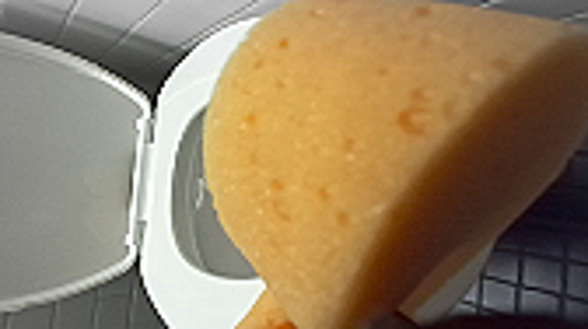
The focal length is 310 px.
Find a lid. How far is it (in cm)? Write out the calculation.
Pixel: (71, 110)
Edge pixels: (75, 57), (75, 288)
Size in pixels = 288 - 57 = 231 px
Physical size: about 35.4 cm
Distance from the camera = focal length * physical size / size in pixels = 310 * 35.4 / 231 = 47.5 cm
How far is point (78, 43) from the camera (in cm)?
58.9
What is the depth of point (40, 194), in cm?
44.4
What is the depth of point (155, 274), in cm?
45.0
